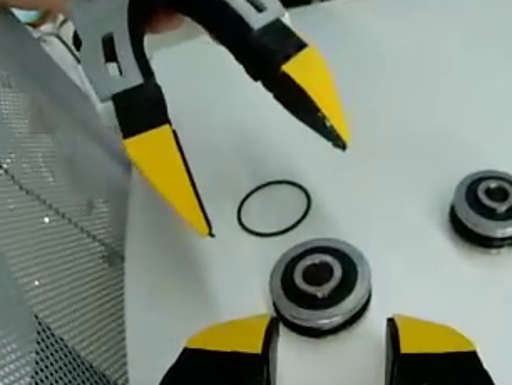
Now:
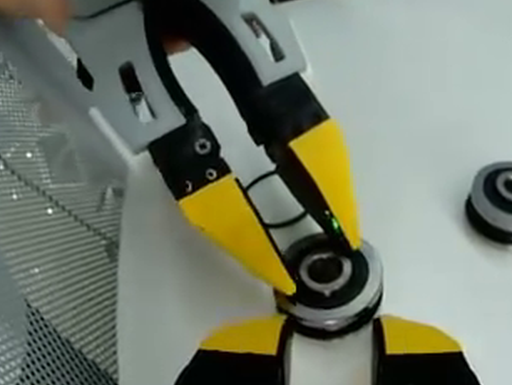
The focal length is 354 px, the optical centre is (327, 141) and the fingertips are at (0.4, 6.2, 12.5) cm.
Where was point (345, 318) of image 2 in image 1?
[337, 317]
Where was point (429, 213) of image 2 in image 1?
[414, 220]
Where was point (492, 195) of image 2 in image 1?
[474, 202]
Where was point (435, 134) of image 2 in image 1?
[422, 144]
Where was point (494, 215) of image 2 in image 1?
[475, 221]
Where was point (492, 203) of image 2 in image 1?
[474, 210]
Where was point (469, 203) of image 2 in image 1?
[452, 210]
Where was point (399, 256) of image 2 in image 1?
[386, 261]
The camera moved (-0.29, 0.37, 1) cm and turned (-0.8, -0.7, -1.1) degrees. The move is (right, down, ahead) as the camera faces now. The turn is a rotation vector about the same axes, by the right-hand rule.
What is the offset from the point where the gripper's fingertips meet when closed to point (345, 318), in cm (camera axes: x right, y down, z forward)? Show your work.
Match in image 1: (337, 317)
Lens distortion: too large to triangulate
Depth by eye: about 11.0 cm
Right of the camera: about 0.6 cm
Down from the camera: about 6.0 cm
From the fingertips = (right, down, depth) - fingertips = (0.6, 6.0, 11.0) - (0.4, 6.2, 12.5) = (0.2, -0.2, -1.5) cm
Is that point where the fingertips would close? yes
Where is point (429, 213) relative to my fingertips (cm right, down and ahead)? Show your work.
Match in image 1: (414, 220)
Lens distortion: small
Corrected for the turn = (414, 220) rotated by (0.8, 0.7, 1.1) degrees = (417, 217)
Parallax in x = 417 - 429 = -12 px
Pixels from centre = 417 - 327 = 90 px
Depth = (focal length * move right - pixels from centre * move ahead) / parallax = (354 * (-0.29) - 90 * 1) / (-12) = (-102.66 - 90) / (-12) = -192.66 / (-12) = 16.1 cm
Right of the camera: about 4.8 cm
Down from the camera: about 3.4 cm
From the fingertips = (right, down, depth) - fingertips = (4.8, 3.4, 16.1) - (0.4, 6.2, 12.5) = (4.4, -2.8, 3.6) cm
Is that point where the fingertips would close? no
